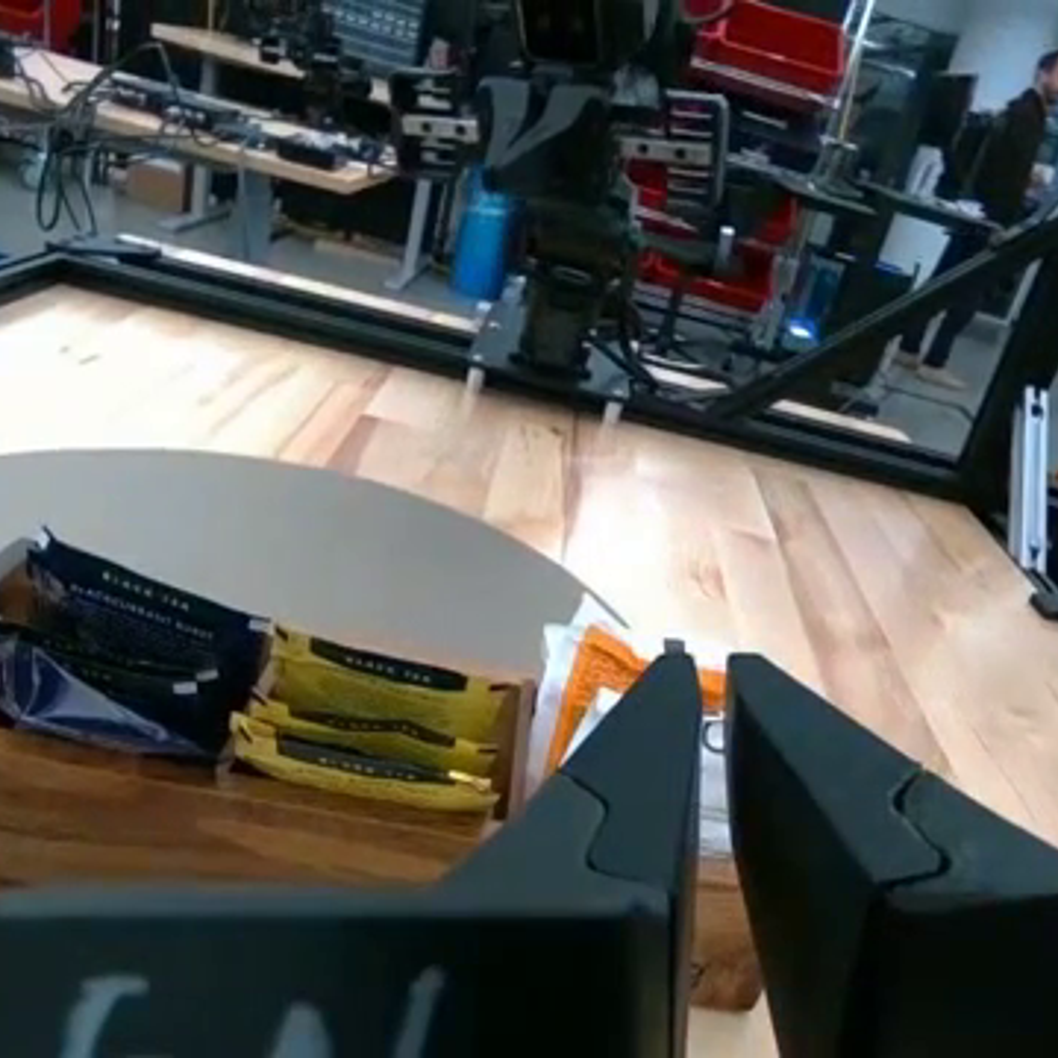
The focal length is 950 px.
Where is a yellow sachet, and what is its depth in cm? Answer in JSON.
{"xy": [395, 739], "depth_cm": 25.5}
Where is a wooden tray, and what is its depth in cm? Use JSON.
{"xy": [4, 806], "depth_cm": 24.0}
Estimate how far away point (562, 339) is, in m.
0.726
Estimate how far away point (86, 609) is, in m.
0.254
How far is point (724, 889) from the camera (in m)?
0.256
